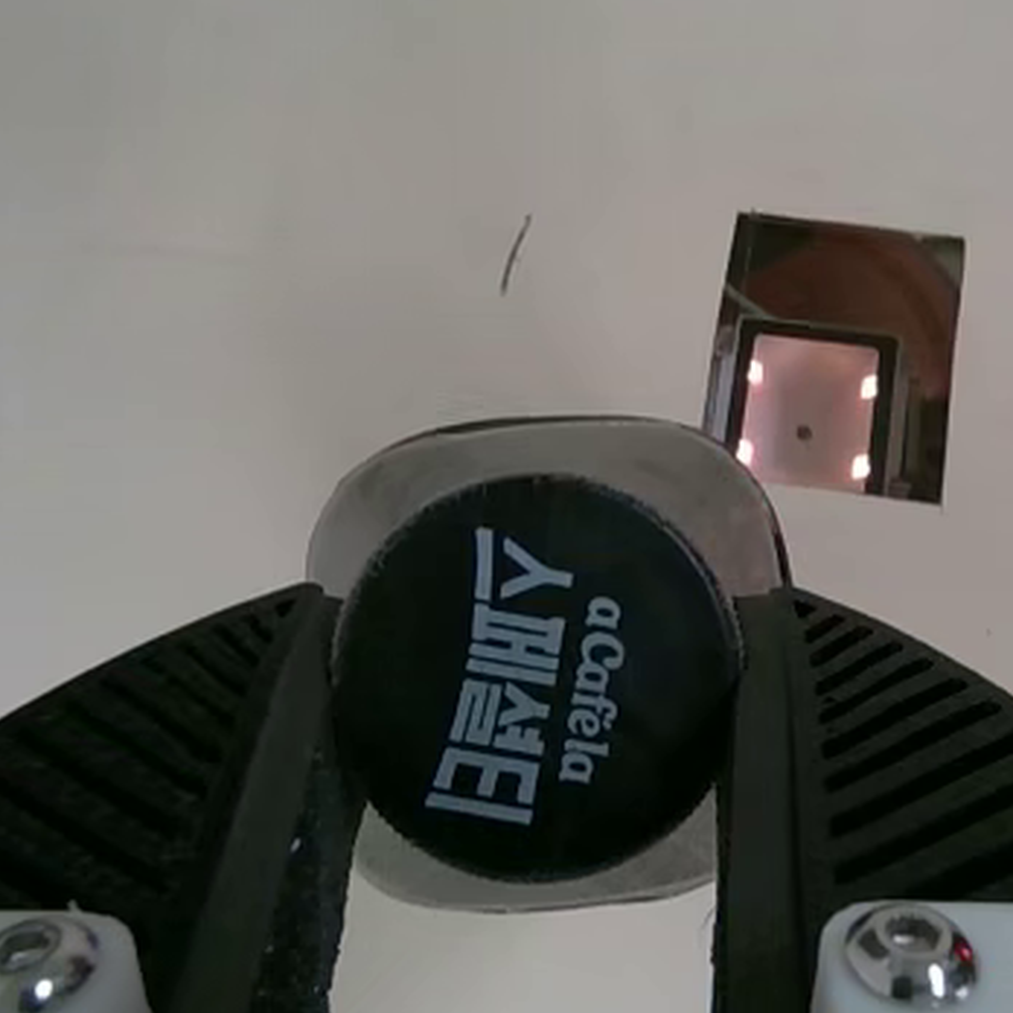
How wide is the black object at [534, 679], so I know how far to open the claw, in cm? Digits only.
3.8
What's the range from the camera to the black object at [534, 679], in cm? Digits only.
10.7
